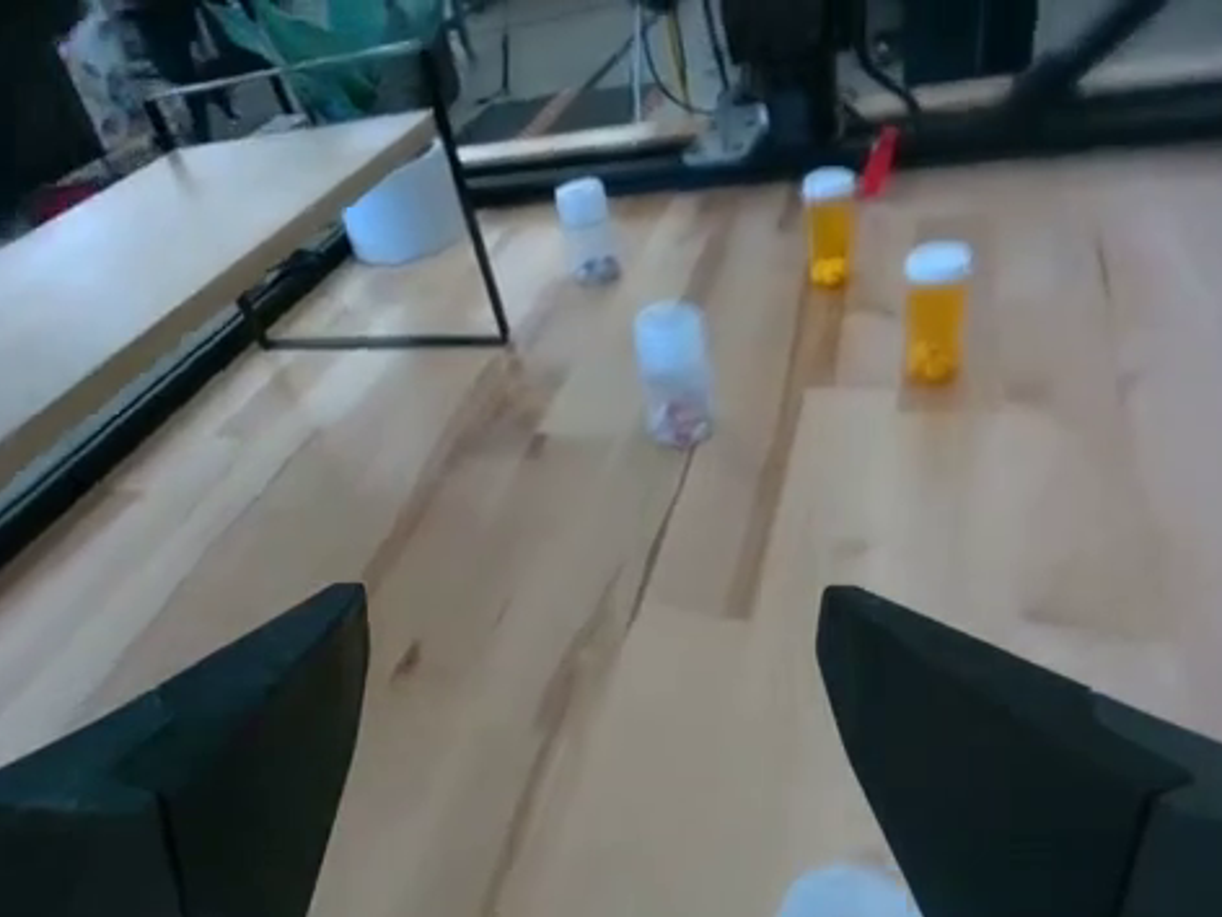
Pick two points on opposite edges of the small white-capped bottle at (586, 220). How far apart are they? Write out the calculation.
Real size ≈ 6.8 cm
Edge pixels: (577, 182), (601, 283)
Apparent size = √((601 - 577)² + (283 - 182)²) = 104 px
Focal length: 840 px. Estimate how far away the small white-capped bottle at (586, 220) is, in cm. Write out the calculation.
Distance = focal length × real size / apparent size = 840 × 6.8 / 104 = 54.9 cm
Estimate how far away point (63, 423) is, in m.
0.269
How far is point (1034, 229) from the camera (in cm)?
48.4
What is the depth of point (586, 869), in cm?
25.2
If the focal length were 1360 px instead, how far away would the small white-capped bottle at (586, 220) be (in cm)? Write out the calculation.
Distance = focal length × real size / apparent size = 1360 × 6.8 / 104 = 88.9 cm
